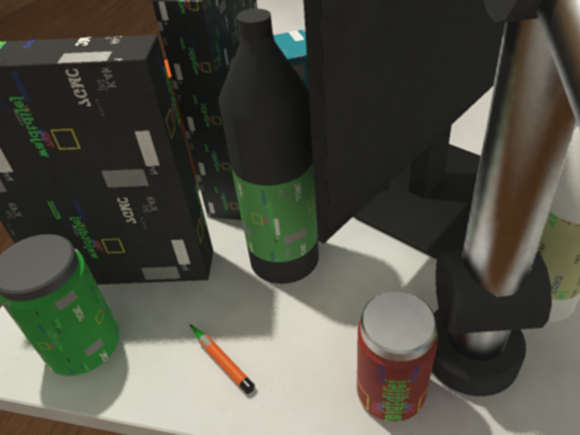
Depth comparison of the jar at pixel [395, 355] and the bottle at pixel [271, 153]: the farther is the bottle.
Seen from the camera, of the spot at [188, 244] and the spot at [127, 134] the further one is the spot at [188, 244].
The Euclidean distance from the spot at [536, 37] to the marker at pixel [224, 361] measures forty-two centimetres.
The camera sees the box at pixel [80, 150] at a depth of fifty-two centimetres.
In the depth comparison of the marker at pixel [224, 361] and the spot at [536, 37], the closer one is the spot at [536, 37].
The 3D distance between the box at pixel [80, 150] and the bottle at pixel [271, 153] comes to nineteen centimetres.
